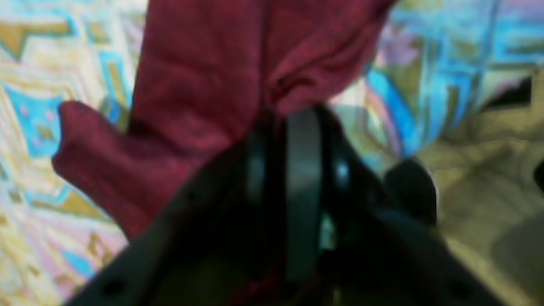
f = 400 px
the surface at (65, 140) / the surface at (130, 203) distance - 3.4 cm
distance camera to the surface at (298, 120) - 9.7 cm
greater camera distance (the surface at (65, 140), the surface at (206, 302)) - the surface at (65, 140)
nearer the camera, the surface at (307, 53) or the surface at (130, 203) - the surface at (307, 53)
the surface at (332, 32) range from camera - 8.8 cm
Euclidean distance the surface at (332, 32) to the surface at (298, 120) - 2.2 cm
